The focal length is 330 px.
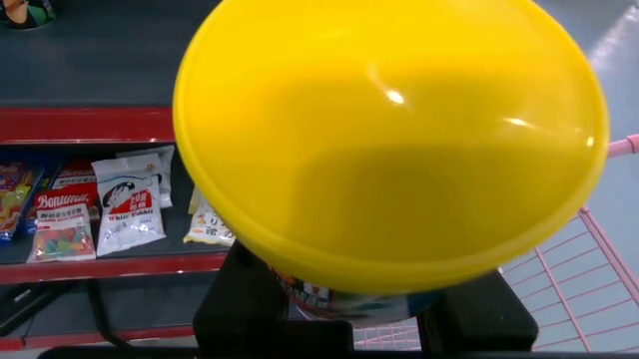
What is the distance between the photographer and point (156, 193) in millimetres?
736

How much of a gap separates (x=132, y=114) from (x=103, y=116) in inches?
1.22

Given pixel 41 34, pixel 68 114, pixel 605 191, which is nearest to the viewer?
pixel 68 114

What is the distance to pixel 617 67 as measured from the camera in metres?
2.181

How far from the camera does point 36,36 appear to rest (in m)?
0.439

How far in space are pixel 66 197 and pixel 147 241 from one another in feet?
0.670

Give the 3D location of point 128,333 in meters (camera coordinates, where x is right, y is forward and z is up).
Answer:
(-0.570, 0.993, -0.449)

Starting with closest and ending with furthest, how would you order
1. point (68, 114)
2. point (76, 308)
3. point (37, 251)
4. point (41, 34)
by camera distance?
point (68, 114)
point (41, 34)
point (37, 251)
point (76, 308)

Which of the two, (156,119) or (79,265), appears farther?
(79,265)

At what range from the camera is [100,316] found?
1.000m

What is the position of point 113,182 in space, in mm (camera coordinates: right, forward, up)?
(-457, 735, 3)

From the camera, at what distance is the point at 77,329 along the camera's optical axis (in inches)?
38.93

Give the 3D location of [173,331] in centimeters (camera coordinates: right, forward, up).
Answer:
(-44.1, 100.6, -44.9)

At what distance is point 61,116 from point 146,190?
39.8cm

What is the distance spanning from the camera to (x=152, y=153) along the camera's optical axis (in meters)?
0.793

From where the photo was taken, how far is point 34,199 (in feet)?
2.390

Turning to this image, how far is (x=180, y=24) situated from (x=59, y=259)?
0.551 meters

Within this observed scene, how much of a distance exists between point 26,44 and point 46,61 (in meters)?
0.054

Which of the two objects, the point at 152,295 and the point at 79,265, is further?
the point at 152,295

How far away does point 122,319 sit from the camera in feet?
3.298

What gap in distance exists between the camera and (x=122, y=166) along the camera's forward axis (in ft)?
2.466

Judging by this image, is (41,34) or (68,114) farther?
(41,34)

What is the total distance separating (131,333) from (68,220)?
1.562 feet
